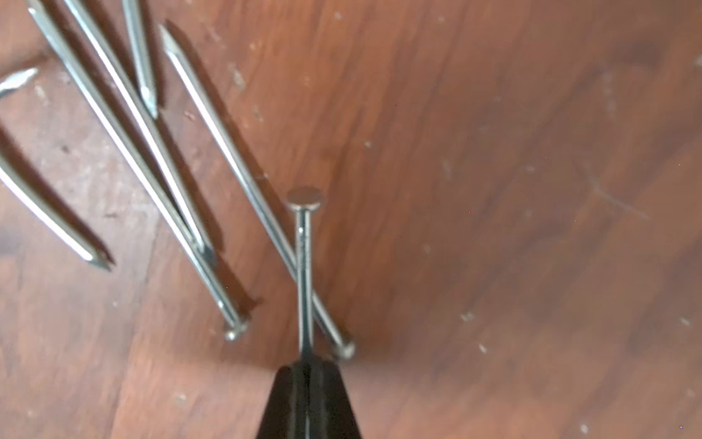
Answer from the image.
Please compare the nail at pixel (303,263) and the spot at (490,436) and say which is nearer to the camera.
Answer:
The nail at pixel (303,263).
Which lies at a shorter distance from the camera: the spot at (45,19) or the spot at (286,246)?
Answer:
The spot at (45,19).
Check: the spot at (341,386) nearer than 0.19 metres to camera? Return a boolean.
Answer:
True
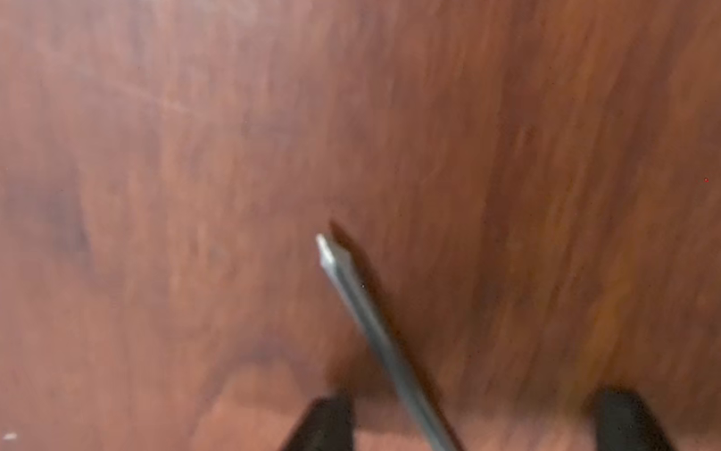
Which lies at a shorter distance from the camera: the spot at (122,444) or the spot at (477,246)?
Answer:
The spot at (477,246).
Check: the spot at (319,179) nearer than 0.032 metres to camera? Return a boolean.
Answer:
False
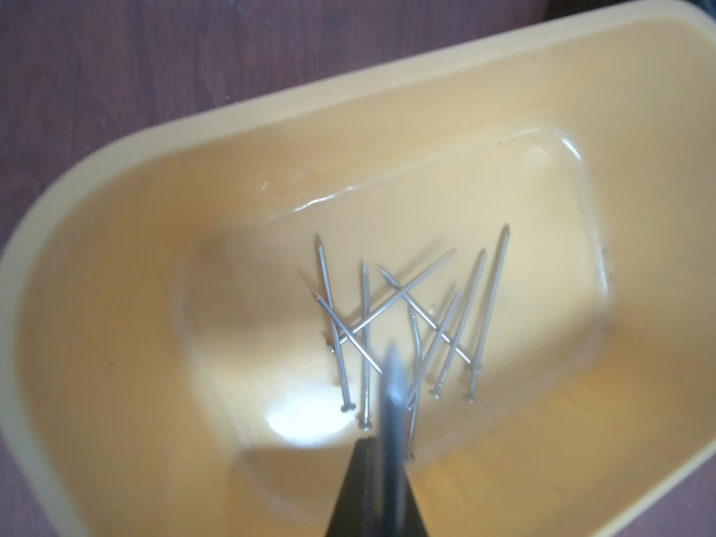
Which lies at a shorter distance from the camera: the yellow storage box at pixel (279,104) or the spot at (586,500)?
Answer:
The yellow storage box at pixel (279,104).
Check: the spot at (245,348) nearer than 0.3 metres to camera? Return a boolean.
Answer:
True
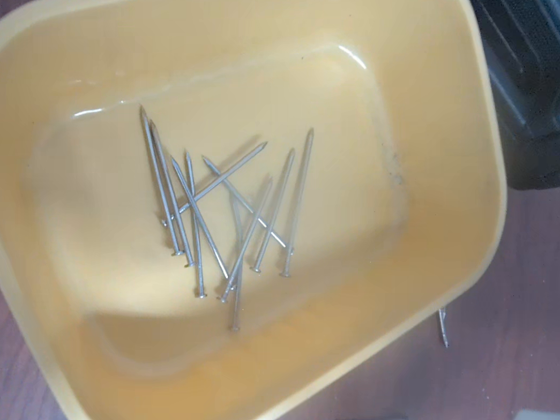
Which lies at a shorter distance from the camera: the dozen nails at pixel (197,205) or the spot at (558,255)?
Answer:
The dozen nails at pixel (197,205).
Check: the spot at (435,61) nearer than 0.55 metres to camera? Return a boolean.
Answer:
True
